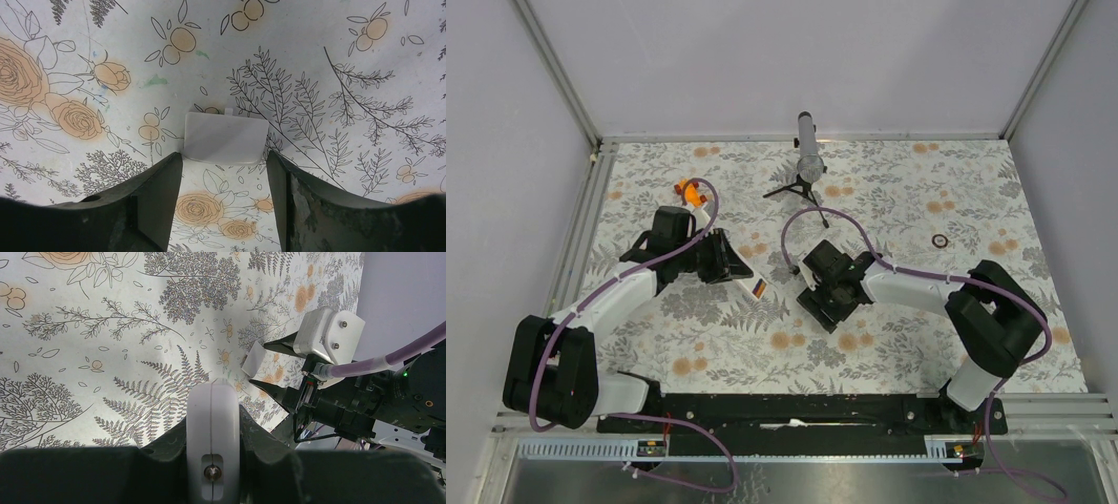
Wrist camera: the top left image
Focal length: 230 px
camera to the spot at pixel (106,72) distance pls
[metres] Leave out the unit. 0.121
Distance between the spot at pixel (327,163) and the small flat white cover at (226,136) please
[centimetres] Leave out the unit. 7.4
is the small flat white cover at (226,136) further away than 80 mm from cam yes
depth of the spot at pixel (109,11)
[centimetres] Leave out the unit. 10.6
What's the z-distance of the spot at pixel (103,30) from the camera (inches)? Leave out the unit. 4.3
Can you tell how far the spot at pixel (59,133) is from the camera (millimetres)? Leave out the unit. 142
